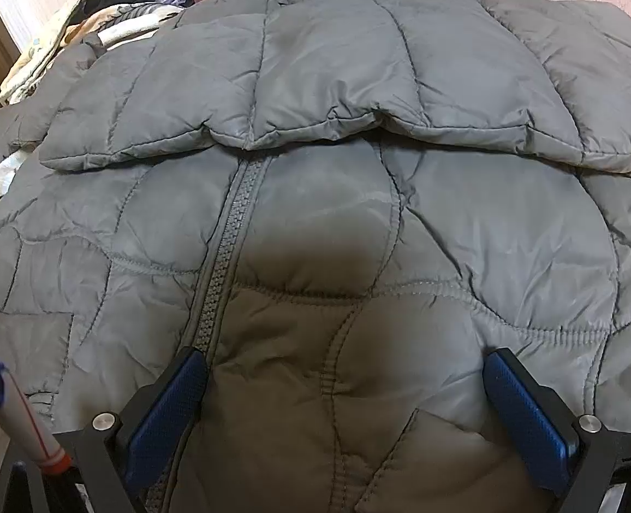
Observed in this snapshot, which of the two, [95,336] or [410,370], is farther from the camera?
[95,336]

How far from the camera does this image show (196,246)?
12.6 centimetres

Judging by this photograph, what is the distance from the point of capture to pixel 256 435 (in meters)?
0.09

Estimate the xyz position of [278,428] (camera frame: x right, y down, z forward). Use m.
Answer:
(-0.011, 0.049, 0.088)

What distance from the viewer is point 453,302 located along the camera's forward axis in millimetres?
96

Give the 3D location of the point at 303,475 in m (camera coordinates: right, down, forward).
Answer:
(-0.005, 0.061, 0.079)

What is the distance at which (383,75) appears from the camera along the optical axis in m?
0.12

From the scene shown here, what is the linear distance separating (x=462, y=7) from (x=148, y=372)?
0.25 metres

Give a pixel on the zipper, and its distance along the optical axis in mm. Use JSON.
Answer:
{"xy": [224, 259], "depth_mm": 121}

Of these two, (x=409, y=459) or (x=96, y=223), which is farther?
(x=96, y=223)

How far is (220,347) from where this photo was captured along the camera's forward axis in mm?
105

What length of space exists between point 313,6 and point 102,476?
238mm

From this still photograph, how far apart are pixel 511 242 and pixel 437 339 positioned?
43 millimetres

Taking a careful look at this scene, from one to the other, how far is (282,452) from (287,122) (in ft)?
0.39

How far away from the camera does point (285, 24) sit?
0.533 ft

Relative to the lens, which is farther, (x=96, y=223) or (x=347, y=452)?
(x=96, y=223)

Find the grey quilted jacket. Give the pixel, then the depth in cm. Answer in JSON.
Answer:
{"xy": [350, 204], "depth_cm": 12.1}

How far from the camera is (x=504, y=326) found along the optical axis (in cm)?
8.8

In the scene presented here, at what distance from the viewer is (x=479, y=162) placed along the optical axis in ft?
0.39
